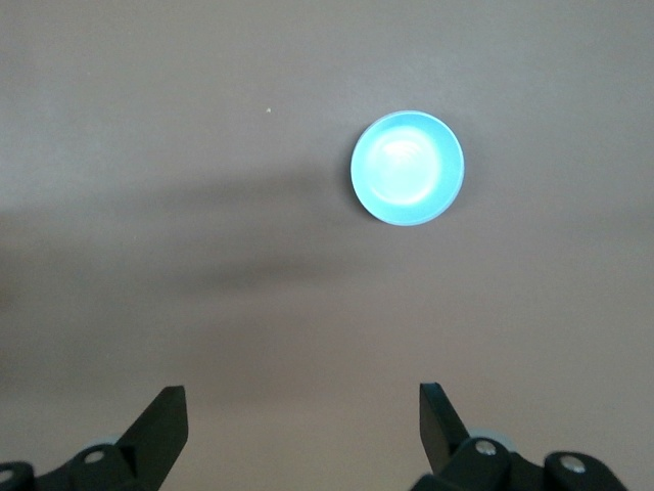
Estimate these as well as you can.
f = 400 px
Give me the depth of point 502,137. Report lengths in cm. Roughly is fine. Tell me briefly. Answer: Looking through the camera, point 502,137 is about 45 centimeters away.
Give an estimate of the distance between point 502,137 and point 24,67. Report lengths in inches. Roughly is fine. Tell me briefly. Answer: Point 502,137 and point 24,67 sit about 22 inches from each other.
